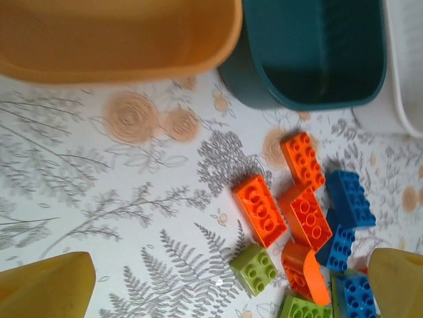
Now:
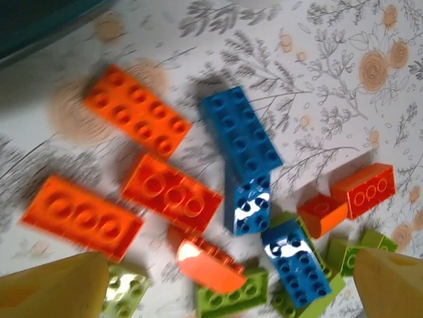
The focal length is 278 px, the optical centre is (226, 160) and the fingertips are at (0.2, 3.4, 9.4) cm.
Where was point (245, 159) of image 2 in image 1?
[359, 213]
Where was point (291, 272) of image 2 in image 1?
[357, 309]
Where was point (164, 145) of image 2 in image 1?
[311, 186]
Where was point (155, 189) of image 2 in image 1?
[304, 209]
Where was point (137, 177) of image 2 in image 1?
[300, 197]
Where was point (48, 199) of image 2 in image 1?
[250, 187]
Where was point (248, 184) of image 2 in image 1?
[345, 233]
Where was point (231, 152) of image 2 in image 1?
[351, 206]
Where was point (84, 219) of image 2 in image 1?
[260, 210]
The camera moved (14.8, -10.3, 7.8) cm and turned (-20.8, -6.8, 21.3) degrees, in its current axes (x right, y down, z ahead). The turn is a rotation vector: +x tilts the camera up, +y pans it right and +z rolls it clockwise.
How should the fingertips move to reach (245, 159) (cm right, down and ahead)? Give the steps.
Match in image 1: (359, 213)
Lens distortion: small
Without the rotation = (359, 213) rotated by (20.8, 6.8, -21.3) degrees = (399, 49)
Shift in x = 399 - 245 = 154 px
Pixels from centre = 399 - 226 = 173 px
Depth = (focal length * move right - pixels from centre * move ahead) / shift = (278 * 14.8 - 173 * 7.8) / 154 = (4114.4 - 1349.4) / 154 = 2765 / 154 = 18.0 cm
Right of the camera = (x - centre x) * depth / focal length = (245 - 226) * 18.0 / 278 = 1.2 cm
Down from the camera = (y - centre y) * depth / focal length = (159 - 160) * 18.0 / 278 = -0.1 cm
Offset = (right, down, depth) - fingertips = (1.2, -0.1, 18.0) - (0.2, 3.4, 9.4) = (1.0, -3.5, 8.6) cm
Between the fingers? no
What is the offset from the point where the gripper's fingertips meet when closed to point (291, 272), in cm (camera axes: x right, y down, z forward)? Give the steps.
Match in image 1: (357, 309)
Lens distortion: small
Without the rotation = (357, 309) rotated by (20.8, 6.8, -21.3) degrees = (413, 144)
Shift in y = 144 - 272 = -128 px
Pixels from centre = 144 - 160 = -16 px
Depth = (focal length * move down - pixels from centre * move ahead) / shift = (278 * (-10.3) - (-16) * 7.8) / (-128) = (-2863.4 - (-124.8)) / (-128) = -2738.6 / (-128) = 21.4 cm
Right of the camera = (x - centre x) * depth / focal length = (291 - 226) * 21.4 / 278 = 5.0 cm
Down from the camera = (y - centre y) * depth / focal length = (272 - 160) * 21.4 / 278 = 8.6 cm
Offset = (right, down, depth) - fingertips = (5.0, 8.6, 21.4) - (0.2, 3.4, 9.4) = (4.8, 5.2, 12.0) cm
Between the fingers? no
